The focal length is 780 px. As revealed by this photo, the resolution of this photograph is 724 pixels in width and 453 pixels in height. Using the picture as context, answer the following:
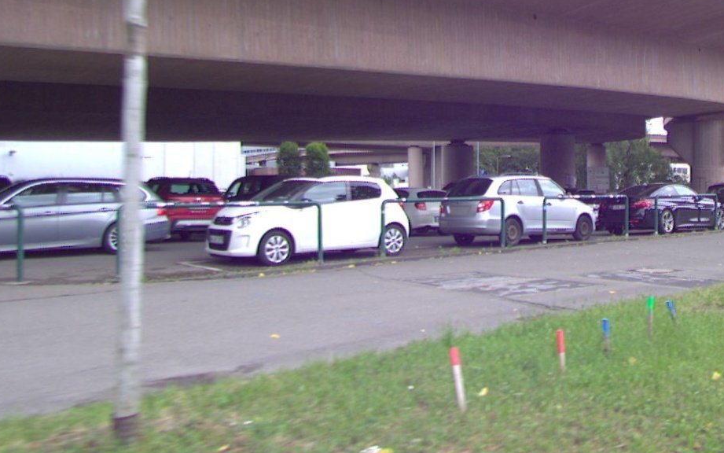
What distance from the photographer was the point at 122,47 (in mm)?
15372

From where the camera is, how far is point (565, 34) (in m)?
22.3

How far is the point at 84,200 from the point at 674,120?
27.3 metres

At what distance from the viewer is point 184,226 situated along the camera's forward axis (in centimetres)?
1889

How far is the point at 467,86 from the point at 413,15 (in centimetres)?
392

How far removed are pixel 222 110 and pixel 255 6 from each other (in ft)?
39.5

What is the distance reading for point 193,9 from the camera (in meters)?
16.1

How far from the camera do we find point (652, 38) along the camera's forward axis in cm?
2516

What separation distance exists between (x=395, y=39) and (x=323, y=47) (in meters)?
1.98

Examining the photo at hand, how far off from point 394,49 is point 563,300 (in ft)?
37.0

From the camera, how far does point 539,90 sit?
23.9m

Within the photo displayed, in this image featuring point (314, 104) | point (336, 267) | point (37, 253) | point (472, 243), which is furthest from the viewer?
point (314, 104)

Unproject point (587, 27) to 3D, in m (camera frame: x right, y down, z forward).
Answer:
(6.90, -5.86, 22.92)

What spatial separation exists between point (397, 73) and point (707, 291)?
12.0 m

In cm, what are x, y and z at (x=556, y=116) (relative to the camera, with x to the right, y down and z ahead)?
(1052, -569, 4084)

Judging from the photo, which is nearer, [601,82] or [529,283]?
[529,283]

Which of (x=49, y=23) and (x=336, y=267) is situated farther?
(x=49, y=23)

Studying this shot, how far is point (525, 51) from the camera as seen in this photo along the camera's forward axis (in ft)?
69.6

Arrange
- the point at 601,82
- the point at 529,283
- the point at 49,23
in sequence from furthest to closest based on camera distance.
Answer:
the point at 601,82
the point at 49,23
the point at 529,283

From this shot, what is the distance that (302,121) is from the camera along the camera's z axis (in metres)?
33.1

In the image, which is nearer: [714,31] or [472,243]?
[472,243]

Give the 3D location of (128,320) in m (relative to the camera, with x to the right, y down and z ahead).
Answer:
(-2.27, 0.88, 8.37)

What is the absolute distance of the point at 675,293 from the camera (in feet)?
27.5
